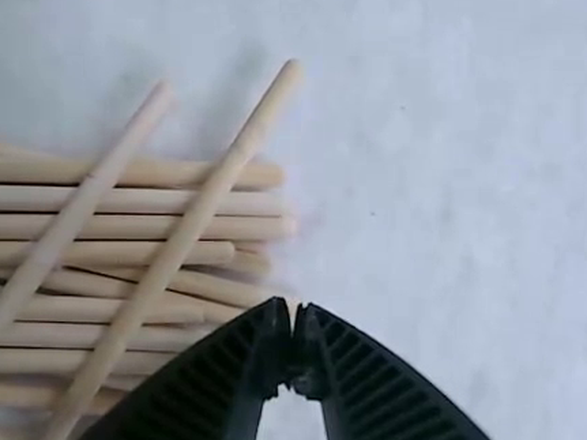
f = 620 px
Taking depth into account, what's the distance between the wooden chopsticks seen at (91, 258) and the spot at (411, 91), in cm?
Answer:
9.7 cm
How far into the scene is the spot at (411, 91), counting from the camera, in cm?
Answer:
17.5 cm
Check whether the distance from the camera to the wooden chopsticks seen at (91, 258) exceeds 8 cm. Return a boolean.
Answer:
true
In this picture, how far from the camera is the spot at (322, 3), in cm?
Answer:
17.4 cm
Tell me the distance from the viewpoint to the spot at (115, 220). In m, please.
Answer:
0.156 m
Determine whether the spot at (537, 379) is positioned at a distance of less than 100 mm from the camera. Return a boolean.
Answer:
false
